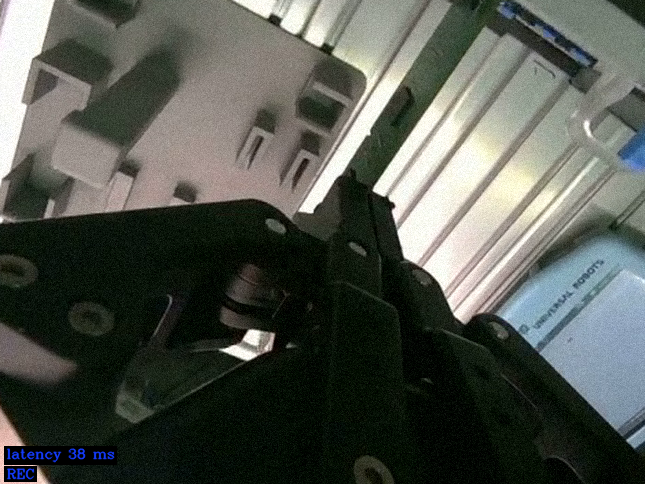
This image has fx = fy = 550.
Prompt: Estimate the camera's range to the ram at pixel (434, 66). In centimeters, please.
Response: 17.0 centimetres

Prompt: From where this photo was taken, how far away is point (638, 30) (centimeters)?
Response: 20.5 centimetres

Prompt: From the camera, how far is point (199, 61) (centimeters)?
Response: 37.1 centimetres

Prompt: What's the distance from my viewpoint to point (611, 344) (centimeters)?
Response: 48.0 centimetres

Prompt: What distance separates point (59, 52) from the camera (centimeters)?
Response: 34.5 centimetres

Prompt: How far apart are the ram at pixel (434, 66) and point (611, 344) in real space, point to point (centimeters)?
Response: 40.7 centimetres

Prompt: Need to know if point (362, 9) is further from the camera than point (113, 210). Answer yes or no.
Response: no

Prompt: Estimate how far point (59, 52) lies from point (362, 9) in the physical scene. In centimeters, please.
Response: 19.8 centimetres

